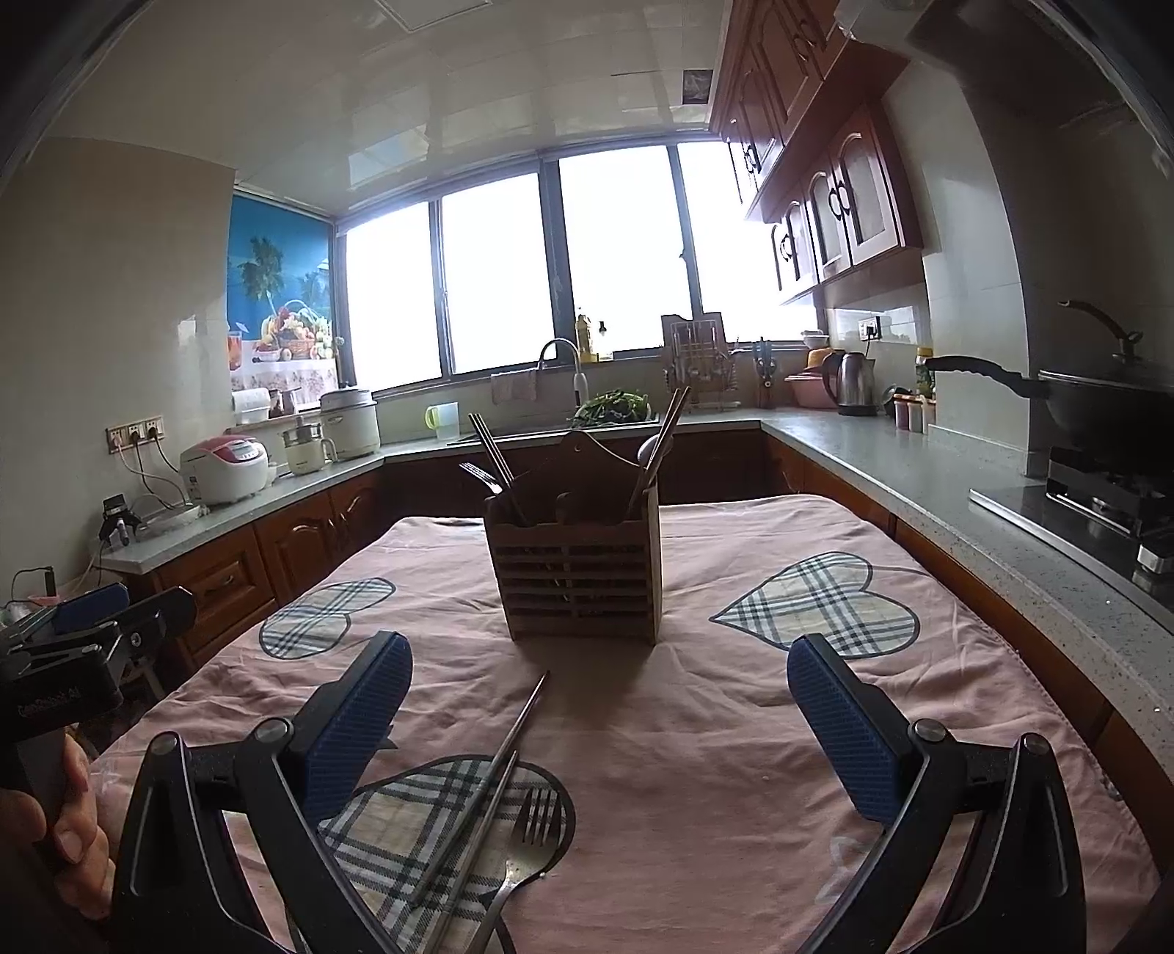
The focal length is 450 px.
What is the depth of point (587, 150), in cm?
186.4
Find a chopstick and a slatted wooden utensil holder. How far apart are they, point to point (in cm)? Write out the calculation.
Chopstick: at (507, 743), depth ~ 27.7 cm
Slatted wooden utensil holder: at (569, 577), depth ~ 39.4 cm
Offset across the image ~ 10.7 cm
Depth offset = 39.4 - 27.7 = 11.7 cm
Straight-line distance = sqrt(offset across the image**2 + depth offset**2) = sqrt(10.7**2 + 11.7**2) = 15.9 cm
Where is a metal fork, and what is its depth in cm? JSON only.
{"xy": [536, 836], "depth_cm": 20.4}
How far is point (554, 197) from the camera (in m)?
1.994
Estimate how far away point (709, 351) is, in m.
1.772
